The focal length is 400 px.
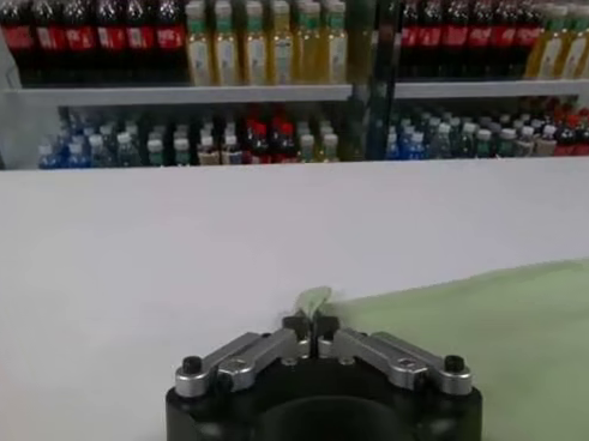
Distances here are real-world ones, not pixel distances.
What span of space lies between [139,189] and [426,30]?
3.264ft

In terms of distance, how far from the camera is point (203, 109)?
1.309 m

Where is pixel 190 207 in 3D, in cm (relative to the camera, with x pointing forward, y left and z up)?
(34.2, 9.1, 1.1)

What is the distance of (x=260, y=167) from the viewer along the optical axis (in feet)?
1.368

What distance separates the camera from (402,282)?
26.9 cm

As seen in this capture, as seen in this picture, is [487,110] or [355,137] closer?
[355,137]

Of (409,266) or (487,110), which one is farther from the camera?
(487,110)

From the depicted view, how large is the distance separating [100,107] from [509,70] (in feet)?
4.139

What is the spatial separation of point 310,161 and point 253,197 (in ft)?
2.794

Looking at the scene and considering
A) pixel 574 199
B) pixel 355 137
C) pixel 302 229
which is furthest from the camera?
pixel 355 137

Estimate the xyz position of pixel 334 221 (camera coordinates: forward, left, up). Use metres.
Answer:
(0.332, -0.033, -0.001)

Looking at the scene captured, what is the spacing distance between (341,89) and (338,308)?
929 millimetres

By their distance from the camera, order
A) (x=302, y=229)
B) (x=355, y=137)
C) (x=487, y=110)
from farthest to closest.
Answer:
1. (x=487, y=110)
2. (x=355, y=137)
3. (x=302, y=229)

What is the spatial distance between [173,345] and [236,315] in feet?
0.132

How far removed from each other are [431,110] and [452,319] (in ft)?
4.160

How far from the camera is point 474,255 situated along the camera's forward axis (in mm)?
298

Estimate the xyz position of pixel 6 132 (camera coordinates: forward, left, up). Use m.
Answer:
(1.017, 0.756, 0.231)

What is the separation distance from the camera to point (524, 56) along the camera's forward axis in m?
1.158

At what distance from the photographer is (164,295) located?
0.250 m

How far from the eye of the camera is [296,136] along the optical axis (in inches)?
47.35

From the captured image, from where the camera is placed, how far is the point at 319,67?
108.9cm

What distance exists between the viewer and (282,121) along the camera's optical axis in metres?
1.193

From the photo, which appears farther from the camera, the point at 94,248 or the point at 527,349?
the point at 94,248
